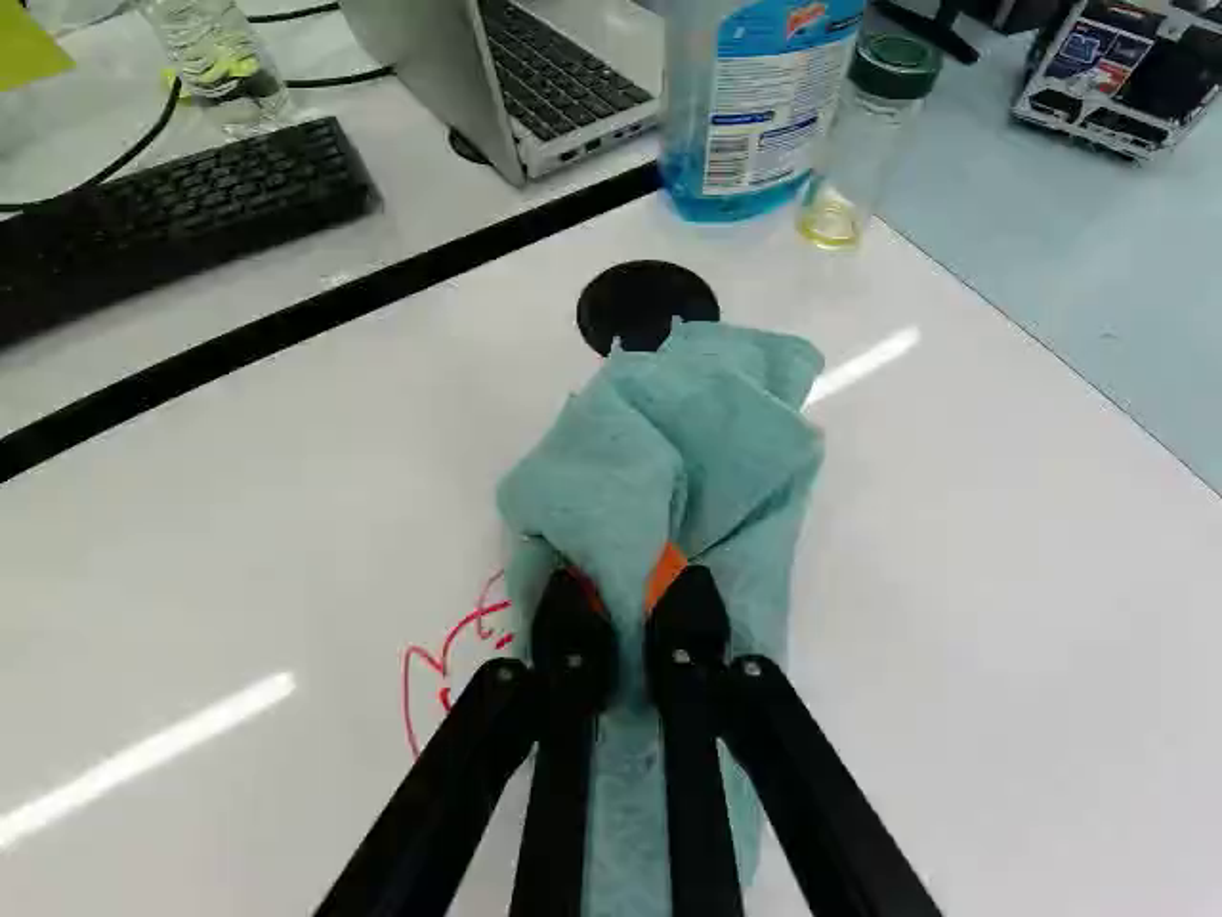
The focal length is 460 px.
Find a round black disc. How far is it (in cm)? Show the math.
Location: (648, 298)
Opposite edges: (578, 313), (714, 297)
Apparent size = sqrt((714 - 578)**2 + (313 - 297)**2) = 137 px
Actual size ~ 8.8 cm
Distance from the camera = focal length * actual size / apparent size = 460 * 8.8 / 137 = 29.5 cm
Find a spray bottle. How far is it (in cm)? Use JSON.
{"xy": [755, 113], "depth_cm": 26.3}
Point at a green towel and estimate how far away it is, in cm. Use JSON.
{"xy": [669, 440], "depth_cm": 16.9}
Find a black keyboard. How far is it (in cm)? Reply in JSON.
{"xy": [182, 218], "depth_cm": 28.6}
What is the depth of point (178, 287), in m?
0.30
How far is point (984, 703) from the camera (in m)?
0.20
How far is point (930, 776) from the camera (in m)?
0.18
